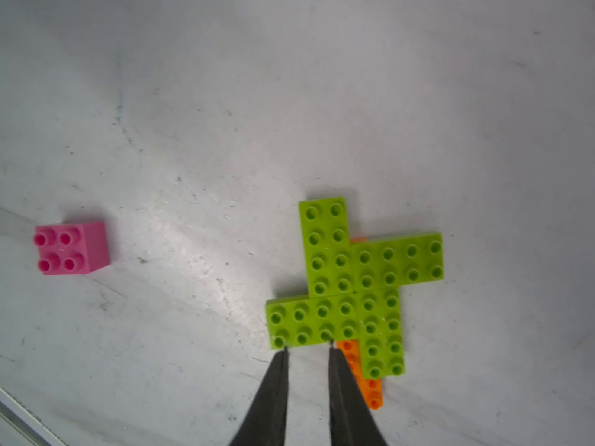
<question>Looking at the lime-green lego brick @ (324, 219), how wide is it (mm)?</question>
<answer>About 31 mm</answer>
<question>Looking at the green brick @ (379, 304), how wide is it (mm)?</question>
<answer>About 31 mm</answer>
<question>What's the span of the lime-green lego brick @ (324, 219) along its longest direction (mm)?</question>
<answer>About 62 mm</answer>
